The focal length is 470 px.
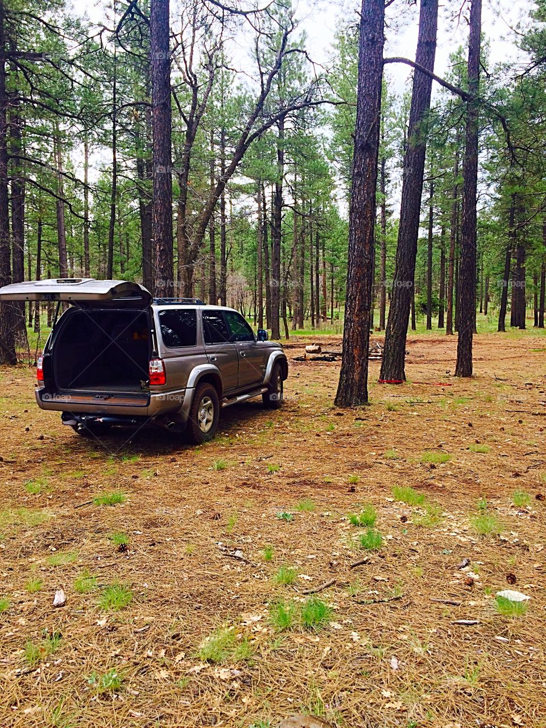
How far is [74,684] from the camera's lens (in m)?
2.32

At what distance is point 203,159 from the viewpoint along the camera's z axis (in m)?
18.0

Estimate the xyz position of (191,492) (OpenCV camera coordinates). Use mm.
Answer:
(-852, 1339, 4945)

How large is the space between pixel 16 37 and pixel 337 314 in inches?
1484

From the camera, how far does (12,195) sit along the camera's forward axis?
19.5 meters

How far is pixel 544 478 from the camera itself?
522 centimetres

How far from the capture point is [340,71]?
699 inches

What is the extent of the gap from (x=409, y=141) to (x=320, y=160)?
14200mm

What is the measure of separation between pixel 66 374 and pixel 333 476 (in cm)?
396

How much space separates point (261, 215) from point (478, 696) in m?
29.7

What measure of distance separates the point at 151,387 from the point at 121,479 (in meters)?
1.15

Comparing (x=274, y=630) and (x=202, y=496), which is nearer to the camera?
(x=274, y=630)

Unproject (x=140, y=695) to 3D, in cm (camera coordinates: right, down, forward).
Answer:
(-63, 158, 225)

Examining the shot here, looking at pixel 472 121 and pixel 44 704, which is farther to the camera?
pixel 472 121

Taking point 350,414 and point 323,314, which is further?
point 323,314

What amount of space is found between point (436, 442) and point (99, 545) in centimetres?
472

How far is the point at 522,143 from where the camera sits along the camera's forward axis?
9789 mm

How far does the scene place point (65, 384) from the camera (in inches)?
258

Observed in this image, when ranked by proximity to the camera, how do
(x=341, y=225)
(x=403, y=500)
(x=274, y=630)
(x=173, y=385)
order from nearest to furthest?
(x=274, y=630)
(x=403, y=500)
(x=173, y=385)
(x=341, y=225)

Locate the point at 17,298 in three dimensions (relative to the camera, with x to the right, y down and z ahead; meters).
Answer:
(-2.92, -0.75, 5.42)

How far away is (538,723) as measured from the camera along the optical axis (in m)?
2.08

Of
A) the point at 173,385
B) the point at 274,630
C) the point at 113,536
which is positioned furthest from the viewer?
the point at 173,385

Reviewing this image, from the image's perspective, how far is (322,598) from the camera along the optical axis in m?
3.04
